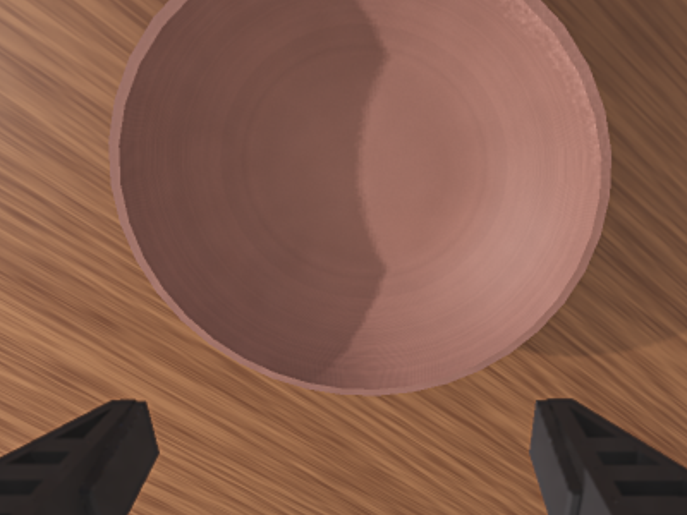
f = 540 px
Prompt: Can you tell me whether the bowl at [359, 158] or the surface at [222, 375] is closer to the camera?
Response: bowl at [359, 158]

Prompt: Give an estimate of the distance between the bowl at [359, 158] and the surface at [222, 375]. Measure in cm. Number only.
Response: 12.4

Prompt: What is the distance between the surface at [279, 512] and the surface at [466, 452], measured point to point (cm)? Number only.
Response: 11.0

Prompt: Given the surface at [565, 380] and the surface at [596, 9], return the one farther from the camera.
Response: surface at [565, 380]

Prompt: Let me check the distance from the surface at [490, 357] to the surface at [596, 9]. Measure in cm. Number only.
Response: 12.0

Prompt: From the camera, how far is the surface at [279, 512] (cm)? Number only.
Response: 29.9

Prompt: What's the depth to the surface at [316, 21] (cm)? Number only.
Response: 16.6

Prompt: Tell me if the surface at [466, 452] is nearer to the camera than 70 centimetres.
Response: yes

